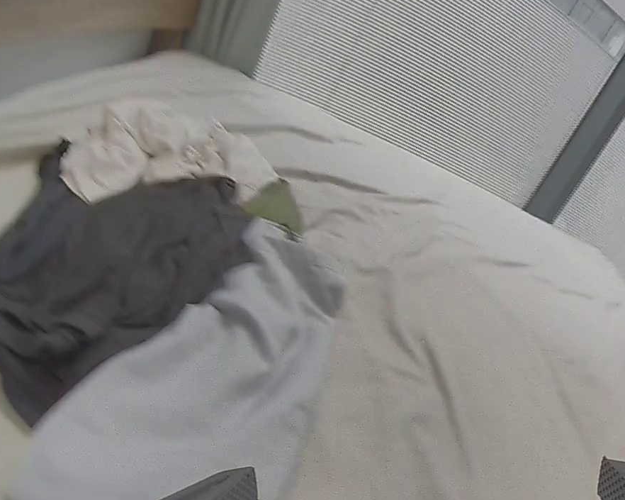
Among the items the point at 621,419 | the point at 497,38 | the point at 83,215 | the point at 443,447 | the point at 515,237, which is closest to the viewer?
the point at 443,447

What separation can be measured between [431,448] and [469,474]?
1.73 inches

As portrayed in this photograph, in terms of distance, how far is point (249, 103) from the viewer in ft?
3.213

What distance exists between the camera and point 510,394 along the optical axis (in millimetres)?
384

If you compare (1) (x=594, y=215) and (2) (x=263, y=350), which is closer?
(2) (x=263, y=350)

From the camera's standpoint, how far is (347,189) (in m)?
0.727

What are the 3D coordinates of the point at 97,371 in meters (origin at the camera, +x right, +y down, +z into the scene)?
(-0.138, 0.071, 0.217)

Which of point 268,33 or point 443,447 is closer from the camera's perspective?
point 443,447

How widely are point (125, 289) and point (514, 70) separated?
4.979ft

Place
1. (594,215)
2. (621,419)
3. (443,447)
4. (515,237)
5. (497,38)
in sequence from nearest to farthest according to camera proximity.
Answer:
(443,447), (621,419), (515,237), (497,38), (594,215)

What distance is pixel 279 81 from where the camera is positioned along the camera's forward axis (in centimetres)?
136.2

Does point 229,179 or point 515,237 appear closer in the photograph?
point 229,179

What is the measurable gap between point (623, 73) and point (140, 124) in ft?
5.662

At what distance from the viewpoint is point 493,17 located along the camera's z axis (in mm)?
1141

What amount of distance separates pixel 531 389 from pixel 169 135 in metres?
0.580

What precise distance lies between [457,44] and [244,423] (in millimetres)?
1443

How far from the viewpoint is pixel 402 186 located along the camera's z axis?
0.867 metres

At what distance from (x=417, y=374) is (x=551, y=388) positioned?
22.8cm

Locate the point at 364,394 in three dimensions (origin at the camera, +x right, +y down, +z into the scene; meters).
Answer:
(0.045, 0.135, 0.327)

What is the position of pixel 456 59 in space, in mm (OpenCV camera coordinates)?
(507, -740, 1250)

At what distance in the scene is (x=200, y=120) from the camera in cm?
55.3

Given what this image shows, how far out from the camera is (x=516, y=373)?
423mm

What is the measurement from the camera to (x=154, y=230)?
0.361m
